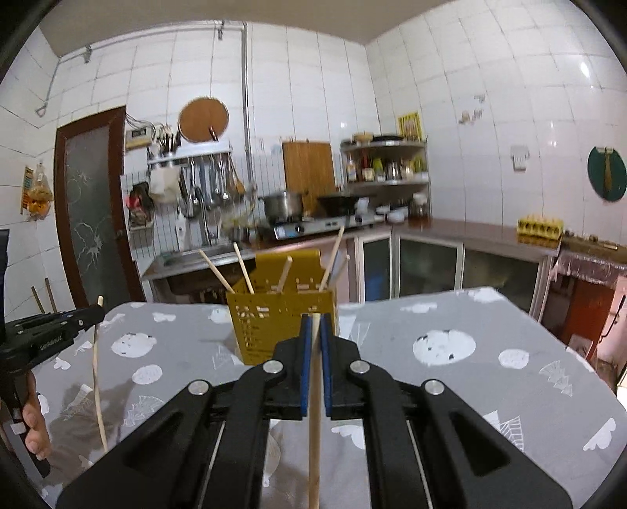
est. distance the point at (x=265, y=269) to the yellow perforated plastic holder at (x=282, y=317) = 0.10 metres
viewer distance to the yellow perforated plastic holder at (x=282, y=317) = 0.32 metres
farther target (the point at (x=381, y=320), the point at (x=164, y=156)) = the point at (x=164, y=156)
camera-to-point at (x=485, y=397) distance = 0.21 metres
the point at (x=128, y=128) or the point at (x=265, y=269) nearer camera = the point at (x=265, y=269)
measured depth of the point at (x=160, y=129) = 1.22 metres
